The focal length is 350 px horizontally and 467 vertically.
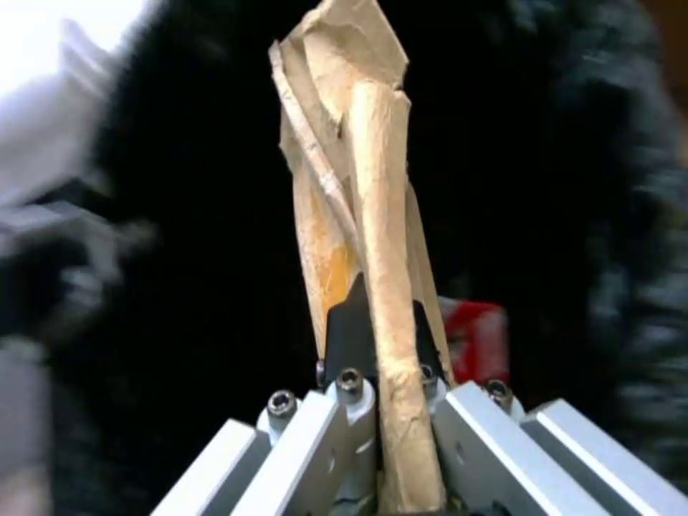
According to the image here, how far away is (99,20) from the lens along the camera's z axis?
40.8 centimetres

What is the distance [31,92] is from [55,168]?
2.96 inches

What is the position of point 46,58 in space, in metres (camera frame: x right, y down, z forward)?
(-0.327, -0.161, 0.387)

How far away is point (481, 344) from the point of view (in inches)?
10.46

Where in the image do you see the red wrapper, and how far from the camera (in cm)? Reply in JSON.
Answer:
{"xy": [476, 340], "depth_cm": 26.6}

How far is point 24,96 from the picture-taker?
385mm

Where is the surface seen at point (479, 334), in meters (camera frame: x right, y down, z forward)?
(0.102, 0.046, 0.265)

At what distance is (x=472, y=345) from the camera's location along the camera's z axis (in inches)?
10.49

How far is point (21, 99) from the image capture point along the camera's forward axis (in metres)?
0.385

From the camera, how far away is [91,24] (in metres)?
0.404

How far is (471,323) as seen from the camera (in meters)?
0.264

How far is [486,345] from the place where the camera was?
10.47 inches
